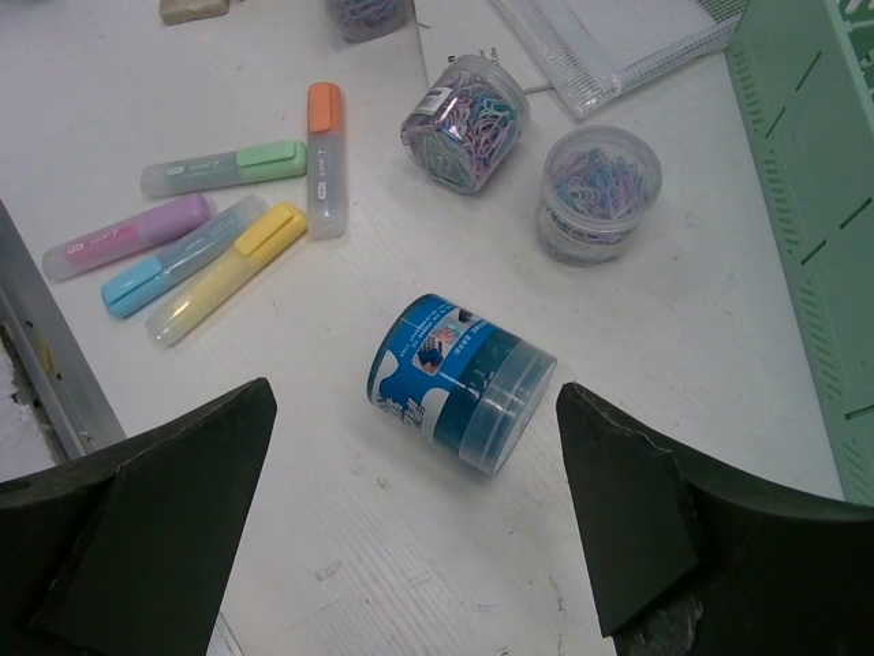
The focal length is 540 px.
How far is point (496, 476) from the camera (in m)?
0.278
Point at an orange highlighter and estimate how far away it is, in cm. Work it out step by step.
Pixel: (325, 167)
Opposite edges: (309, 161), (345, 159)
Apparent span = √((345 - 309)² + (161 - 159)²) = 36 px
Physical span ≈ 2.3 cm
Depth = focal length × physical span / apparent span = 540 × 2.3 / 36 = 34.5 cm
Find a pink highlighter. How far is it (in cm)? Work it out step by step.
Pixel: (178, 217)
Opposite edges: (119, 221), (131, 253)
Apparent span = √((131 - 119)² + (253 - 221)²) = 34 px
Physical span ≈ 2.2 cm
Depth = focal length × physical span / apparent span = 540 × 2.2 / 34 = 34.9 cm
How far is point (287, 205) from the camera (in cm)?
33.6
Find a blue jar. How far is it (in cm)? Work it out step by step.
Pixel: (459, 379)
Opposite edges: (425, 436), (488, 321)
Apparent span = √((488 - 425)² + (436 - 321)²) = 131 px
Physical span ≈ 6.0 cm
Depth = focal length × physical span / apparent span = 540 × 6.0 / 131 = 24.7 cm
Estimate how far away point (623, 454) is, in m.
0.100
